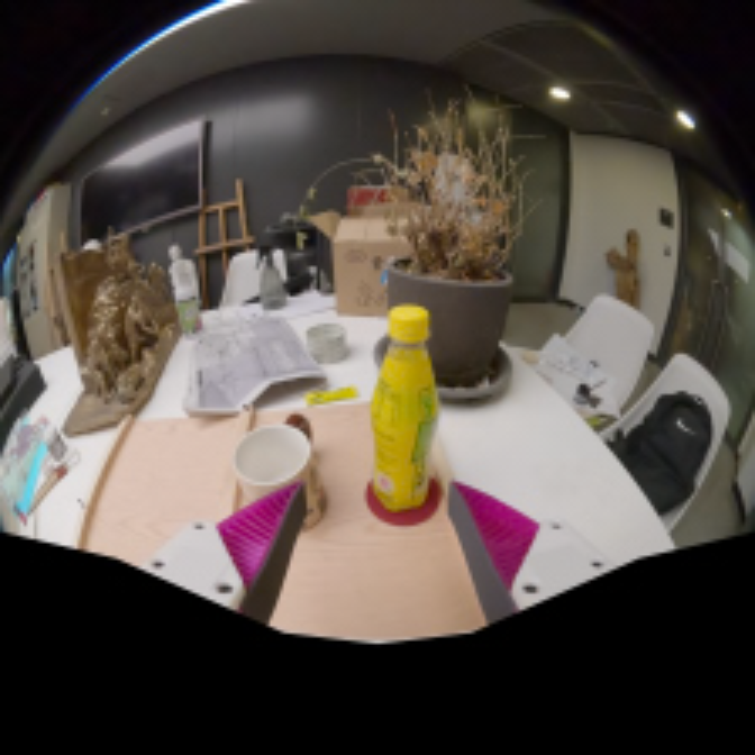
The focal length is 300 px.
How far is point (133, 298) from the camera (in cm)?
48.3
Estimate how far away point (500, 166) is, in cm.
231.3
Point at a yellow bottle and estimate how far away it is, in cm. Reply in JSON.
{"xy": [406, 399], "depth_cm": 23.2}
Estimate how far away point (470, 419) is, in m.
0.460
